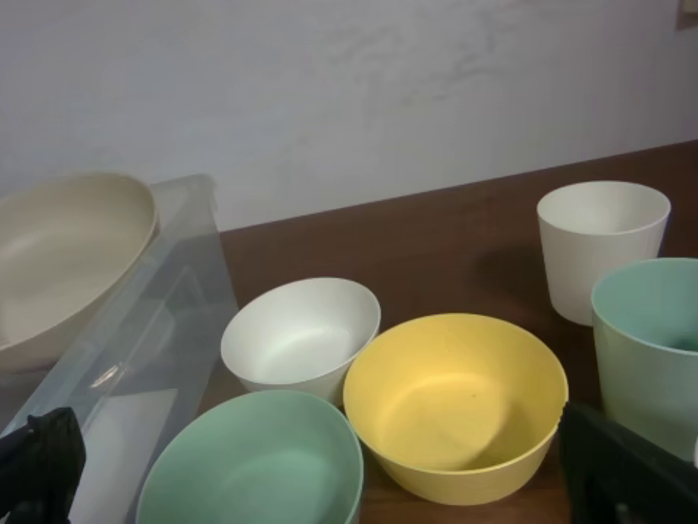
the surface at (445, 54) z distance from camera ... 53.3 cm
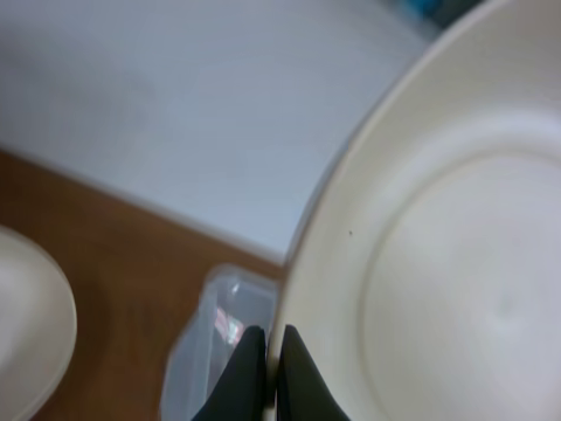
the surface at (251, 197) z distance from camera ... 55.2 cm
